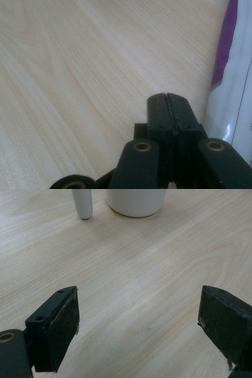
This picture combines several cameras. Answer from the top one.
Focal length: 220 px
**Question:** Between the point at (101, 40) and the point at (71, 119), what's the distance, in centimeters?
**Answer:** roughly 6 cm

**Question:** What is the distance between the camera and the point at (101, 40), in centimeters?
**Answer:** roughly 17 cm

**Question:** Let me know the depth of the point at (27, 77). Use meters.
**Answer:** roughly 0.16 m

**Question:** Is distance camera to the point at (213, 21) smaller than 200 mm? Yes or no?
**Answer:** yes

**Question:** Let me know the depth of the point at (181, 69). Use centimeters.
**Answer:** roughly 14 cm

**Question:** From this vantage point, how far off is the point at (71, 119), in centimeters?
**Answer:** roughly 14 cm

